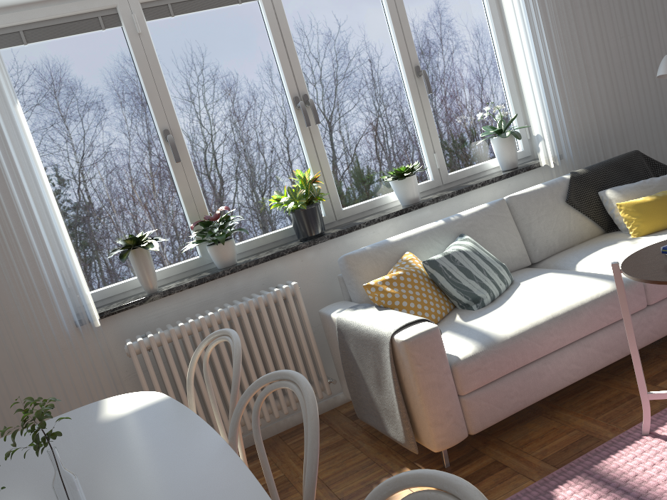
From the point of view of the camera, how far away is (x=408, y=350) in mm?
2403

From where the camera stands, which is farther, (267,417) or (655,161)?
(655,161)

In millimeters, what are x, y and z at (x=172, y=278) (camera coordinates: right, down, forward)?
(-863, 153, 3395)

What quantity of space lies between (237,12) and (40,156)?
130cm

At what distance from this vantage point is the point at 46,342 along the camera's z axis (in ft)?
9.48

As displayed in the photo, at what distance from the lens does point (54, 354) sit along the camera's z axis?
9.54 ft

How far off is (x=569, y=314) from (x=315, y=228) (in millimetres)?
1400

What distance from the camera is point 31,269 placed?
9.38 ft

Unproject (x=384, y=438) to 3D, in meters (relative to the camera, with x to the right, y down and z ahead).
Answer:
(0.24, 0.89, 2.96)

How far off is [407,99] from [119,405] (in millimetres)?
2641

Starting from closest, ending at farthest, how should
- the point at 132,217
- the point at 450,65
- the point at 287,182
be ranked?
the point at 132,217
the point at 287,182
the point at 450,65

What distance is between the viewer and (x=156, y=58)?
3.32 metres

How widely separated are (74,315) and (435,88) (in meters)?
2.50

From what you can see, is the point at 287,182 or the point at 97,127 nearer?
the point at 97,127

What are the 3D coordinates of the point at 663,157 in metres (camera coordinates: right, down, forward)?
(2.24, -0.63, 4.27)

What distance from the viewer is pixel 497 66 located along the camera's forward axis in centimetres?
415

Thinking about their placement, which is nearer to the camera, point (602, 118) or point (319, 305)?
point (319, 305)

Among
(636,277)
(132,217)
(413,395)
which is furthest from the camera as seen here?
(132,217)

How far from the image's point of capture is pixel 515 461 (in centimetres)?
245

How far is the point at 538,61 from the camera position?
3.89 m

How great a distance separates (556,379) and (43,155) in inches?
104

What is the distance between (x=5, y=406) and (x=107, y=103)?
1.55m

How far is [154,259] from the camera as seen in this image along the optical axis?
3.39m
